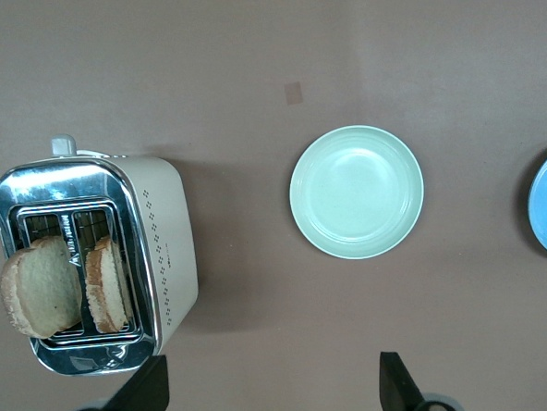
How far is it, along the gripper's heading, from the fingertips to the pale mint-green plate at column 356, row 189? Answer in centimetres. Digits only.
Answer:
39
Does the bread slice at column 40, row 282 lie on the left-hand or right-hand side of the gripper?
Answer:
left
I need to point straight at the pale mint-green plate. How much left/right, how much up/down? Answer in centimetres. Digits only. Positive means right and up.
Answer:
[10, 8]
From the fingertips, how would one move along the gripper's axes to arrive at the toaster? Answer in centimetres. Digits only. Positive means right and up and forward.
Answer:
[-22, 7, 21]
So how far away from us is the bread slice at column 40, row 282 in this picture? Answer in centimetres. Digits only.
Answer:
37
